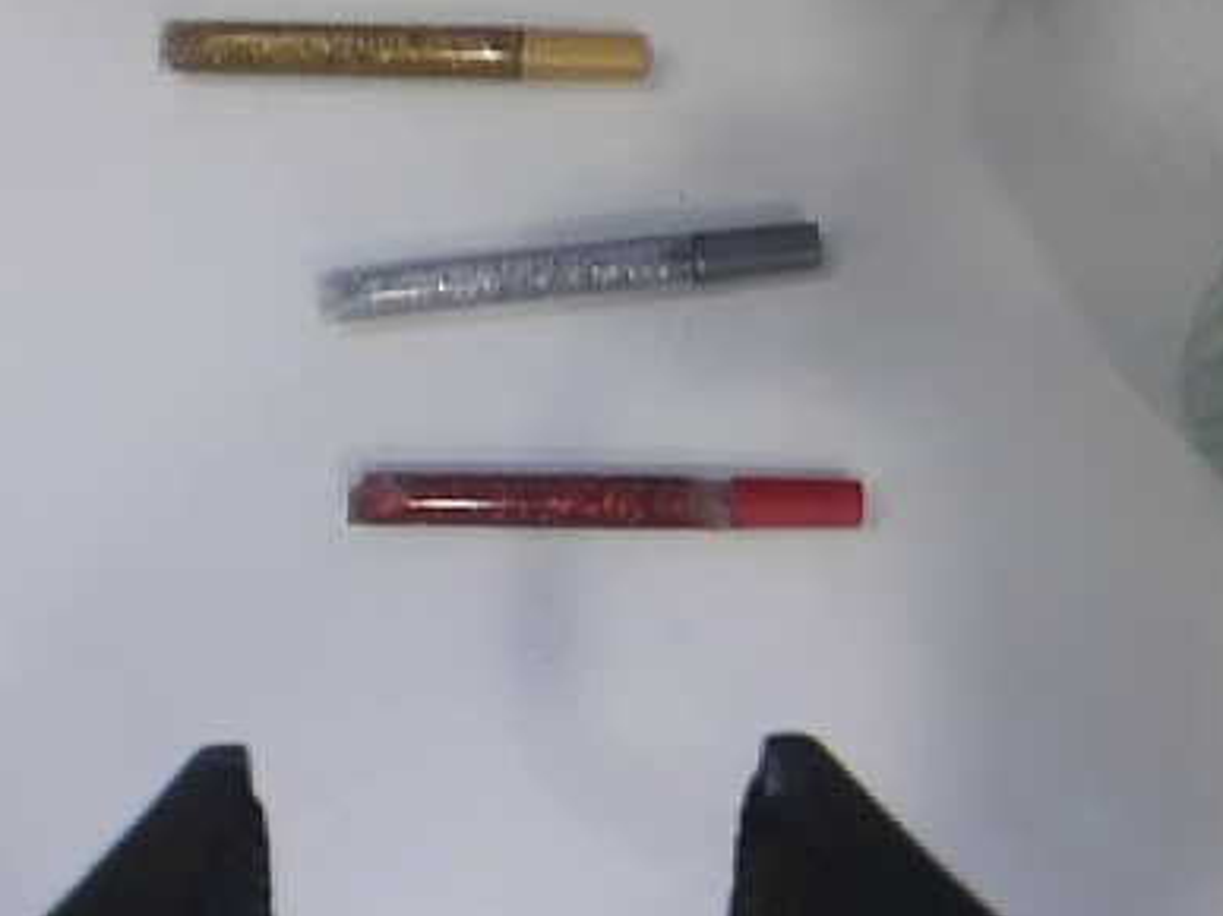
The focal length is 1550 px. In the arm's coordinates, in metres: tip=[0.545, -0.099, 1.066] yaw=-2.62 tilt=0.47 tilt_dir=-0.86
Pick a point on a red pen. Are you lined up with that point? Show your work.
Red pen: pixel (605, 503)
Where the gripper would land: (579, 592)
Offset right in the picture: about 0.007 m
Offset up in the picture: about 0.024 m
Picture right, in the arm's axes = (cos(yaw), sin(yaw)) = (cos(-2.62), sin(-2.62)) = (-0.867, -0.498)
Picture up, in the arm's axes = (-sin(yaw), cos(yaw)) = (0.498, -0.867)
Move = offset right * picture right + offset up * picture up = 0.007 * (-0.867, -0.498) + 0.024 * (0.498, -0.867) = (0.006, -0.024) m
Goal = tip + move = (0.545, -0.099) + (0.006, -0.024) = (0.551, -0.123) m
Distance to move = sqrt(0.006^2 + (-0.024)^2) = 0.025 m
Lined up (within 0.02 m)? 0.025 >= 0.02, so no
